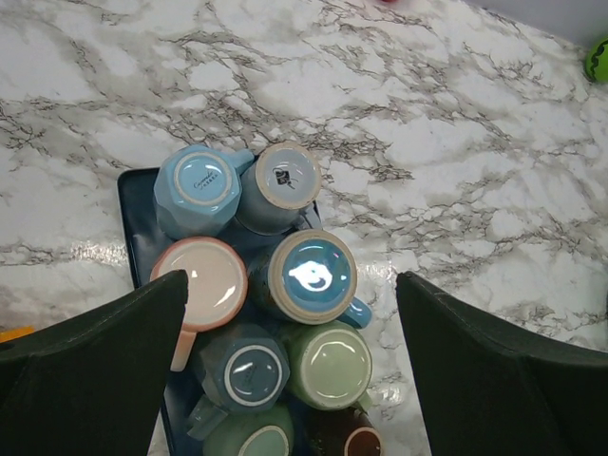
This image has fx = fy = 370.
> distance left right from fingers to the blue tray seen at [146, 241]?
16.2 centimeters to the left.
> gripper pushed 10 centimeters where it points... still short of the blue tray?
Yes.
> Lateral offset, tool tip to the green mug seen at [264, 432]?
3.2 centimeters to the left.
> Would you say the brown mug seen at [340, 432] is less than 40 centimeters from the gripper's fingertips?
Yes.
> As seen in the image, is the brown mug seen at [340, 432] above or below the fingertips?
Below.
